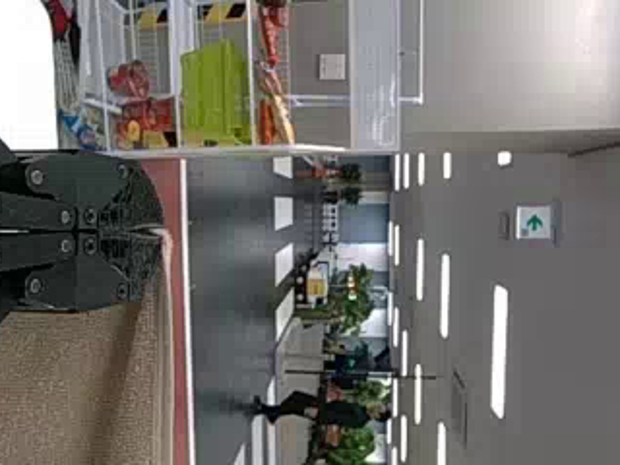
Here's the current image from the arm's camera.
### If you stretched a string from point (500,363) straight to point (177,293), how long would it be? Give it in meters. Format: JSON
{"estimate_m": 3.102}

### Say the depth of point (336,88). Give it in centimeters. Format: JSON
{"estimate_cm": 211.3}

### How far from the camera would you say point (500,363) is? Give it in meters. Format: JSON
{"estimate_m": 4.068}

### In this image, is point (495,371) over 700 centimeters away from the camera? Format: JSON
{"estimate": false}

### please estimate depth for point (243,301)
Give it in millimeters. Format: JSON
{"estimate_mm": 4971}

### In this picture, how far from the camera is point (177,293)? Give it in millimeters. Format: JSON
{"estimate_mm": 3094}

